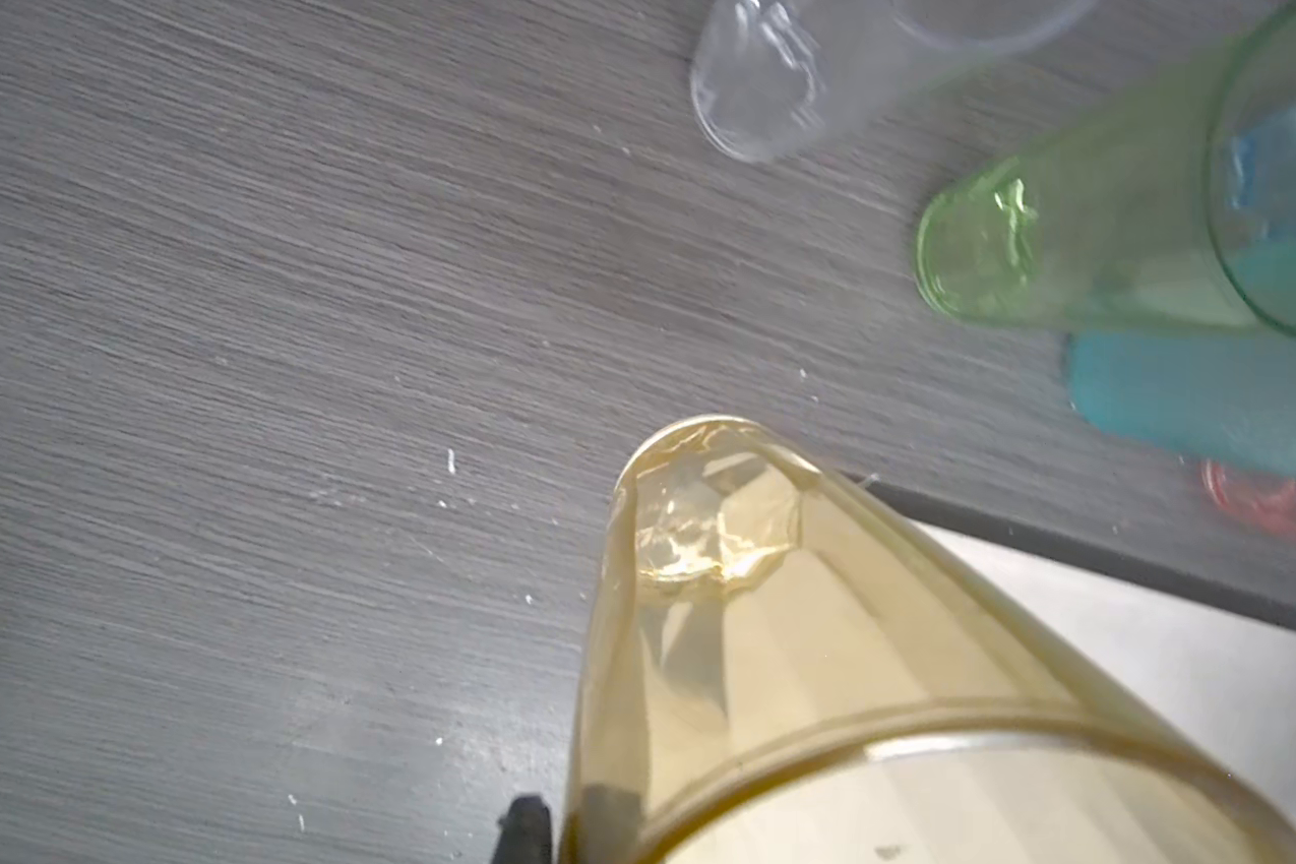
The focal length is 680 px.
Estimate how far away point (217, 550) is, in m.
0.29
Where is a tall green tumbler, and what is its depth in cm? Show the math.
Position in the image: (1173, 217)
Edge pixels: (1144, 83), (1279, 333)
Size in pixels = √((1279 - 1144)² + (333 - 83)²) = 284 px
Actual size ≈ 7.5 cm
Distance from the camera = focal length × actual size / size in pixels = 680 × 7.5 / 284 = 18.0 cm
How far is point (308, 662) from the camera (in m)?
0.30
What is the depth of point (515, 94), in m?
0.28
